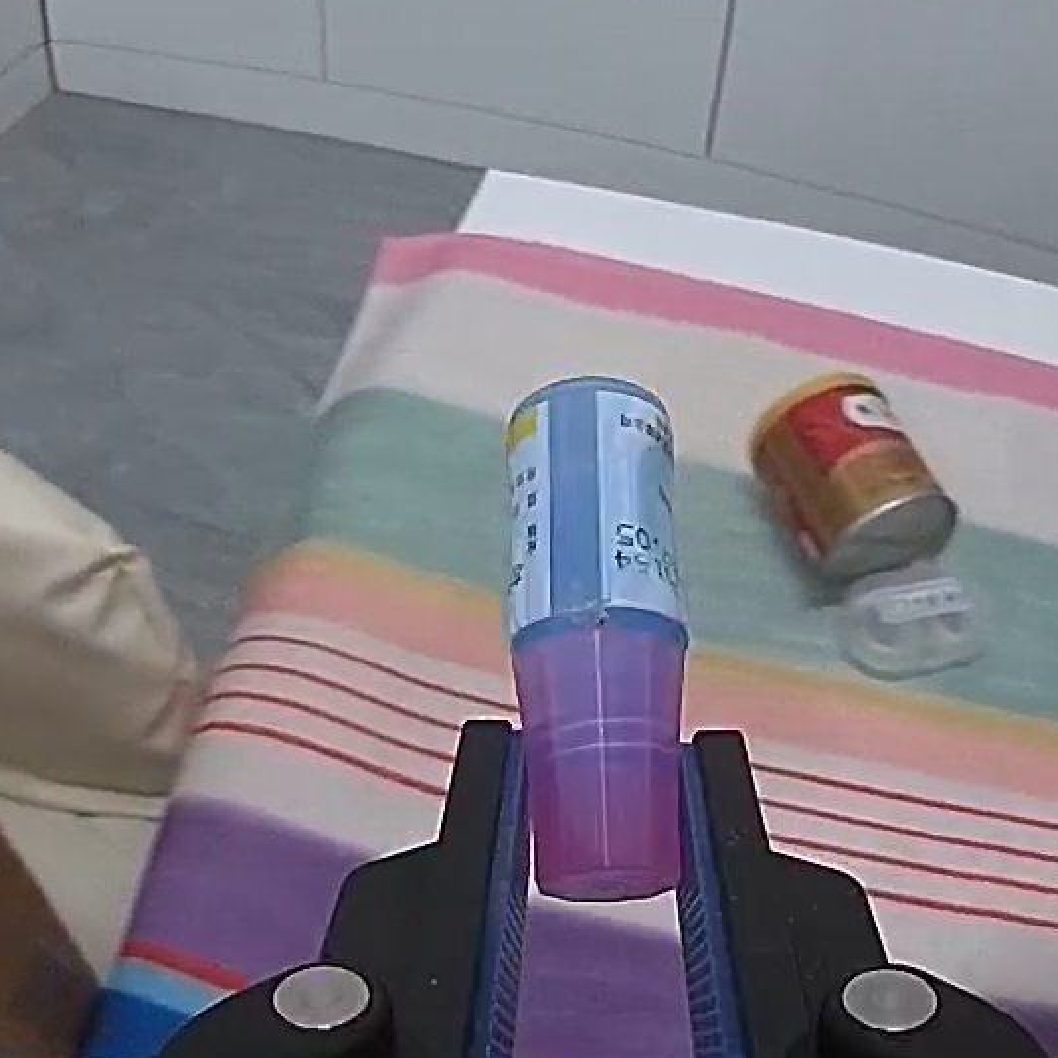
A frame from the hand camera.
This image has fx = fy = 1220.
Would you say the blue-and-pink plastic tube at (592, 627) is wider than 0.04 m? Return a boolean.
false
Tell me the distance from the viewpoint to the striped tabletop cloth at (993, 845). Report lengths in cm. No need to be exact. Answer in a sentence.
From where the picture was taken, the striped tabletop cloth at (993, 845) is about 37 cm away.
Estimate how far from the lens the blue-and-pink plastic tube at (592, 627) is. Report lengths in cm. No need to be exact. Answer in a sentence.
The blue-and-pink plastic tube at (592, 627) appears at a camera distance of 12 cm.
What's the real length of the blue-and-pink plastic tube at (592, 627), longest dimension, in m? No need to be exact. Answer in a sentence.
At its longest, the blue-and-pink plastic tube at (592, 627) measures roughly 0.06 m.
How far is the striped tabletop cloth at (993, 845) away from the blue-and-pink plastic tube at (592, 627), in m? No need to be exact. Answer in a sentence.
Between the striped tabletop cloth at (993, 845) and the blue-and-pink plastic tube at (592, 627), the distance is 0.30 m.
